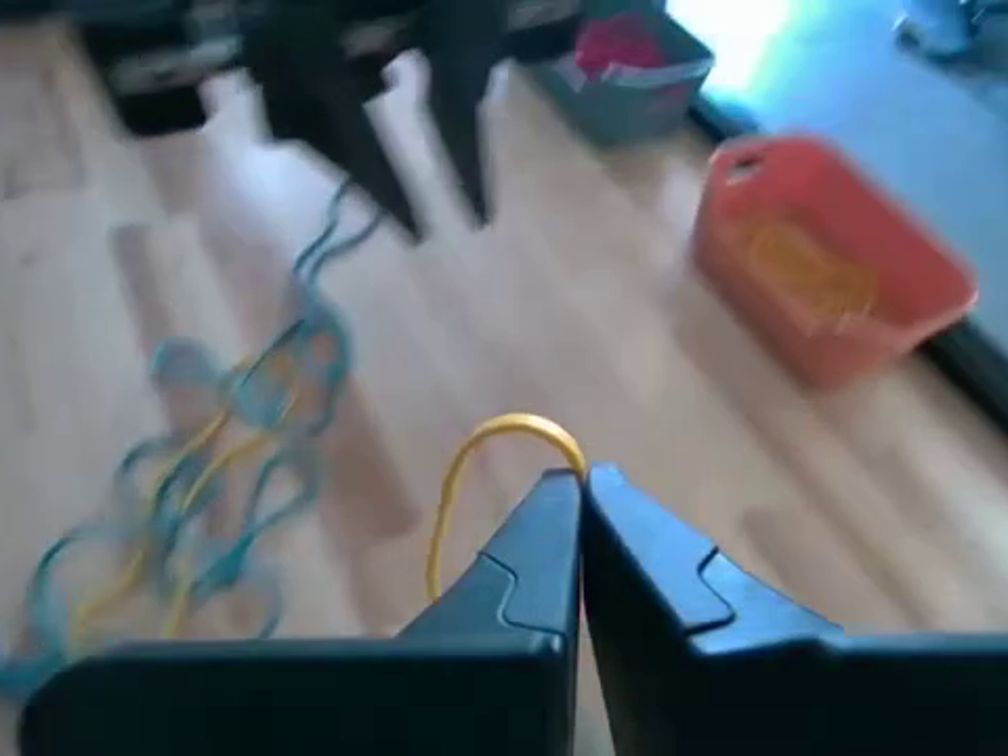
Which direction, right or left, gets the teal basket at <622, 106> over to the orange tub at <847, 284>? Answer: right
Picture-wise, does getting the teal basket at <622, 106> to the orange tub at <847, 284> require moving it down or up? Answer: down
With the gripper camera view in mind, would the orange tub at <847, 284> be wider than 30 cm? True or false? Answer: false
